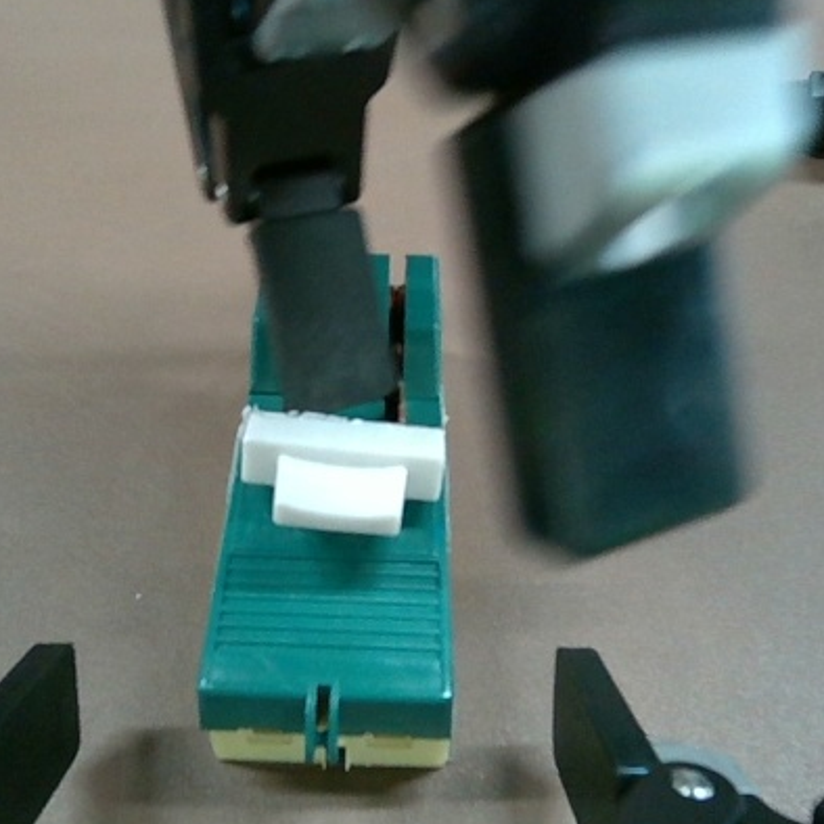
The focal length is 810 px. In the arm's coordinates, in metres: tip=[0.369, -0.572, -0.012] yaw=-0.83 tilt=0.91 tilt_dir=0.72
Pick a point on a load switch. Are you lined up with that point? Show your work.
Load switch: at (329, 588)
Spot straight below the gripper: (315, 694)
Gap right in the image: about 0.004 m
Gap up in the image: about 0.003 m
Image right, in the arm's axes = (cos(yaw), sin(yaw)) = (cos(-0.83), sin(-0.83)) = (0.675, -0.738)
Image up, in the arm's axes = (-sin(yaw), cos(yaw)) = (0.738, 0.675)
Move = gap right * image right + gap up * image up = 0.004 * (0.675, -0.738) + 0.003 * (0.738, 0.675) = (0.005, -0.001) m
Goal = tip + move = (0.369, -0.572) + (0.005, -0.001) = (0.374, -0.573) m
Distance to move = sqrt(0.005^2 + (-0.001)^2) = 0.005 m
Lined up (within 0.02 m)? 0.005 < 0.02, so yes
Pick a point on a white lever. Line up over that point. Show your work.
White lever: at (339, 473)
Spot straight below the gripper: (315, 694)
Gap right in the image: about 0.006 m
Gap up in the image: about 0.017 m
Image right, in the arm's axes = (cos(yaw), sin(yaw)) = (cos(-0.83), sin(-0.83)) = (0.675, -0.738)
Image up, in the arm's axes = (-sin(yaw), cos(yaw)) = (0.738, 0.675)
Move = gap right * image right + gap up * image up = 0.006 * (0.675, -0.738) + 0.017 * (0.738, 0.675) = (0.017, 0.007) m
Goal = tip + move = (0.369, -0.572) + (0.017, 0.007) = (0.386, -0.565) m
Distance to move = sqrt(0.017^2 + 0.007^2) = 0.018 m
Already lined up (within 0.02 m)? 0.018 < 0.02, so yes
